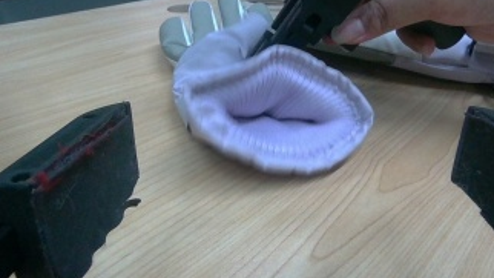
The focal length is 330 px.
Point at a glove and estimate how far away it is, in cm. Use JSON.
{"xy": [269, 106], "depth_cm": 20.8}
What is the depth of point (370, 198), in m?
0.177
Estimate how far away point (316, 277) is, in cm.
13.9
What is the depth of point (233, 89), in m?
0.194
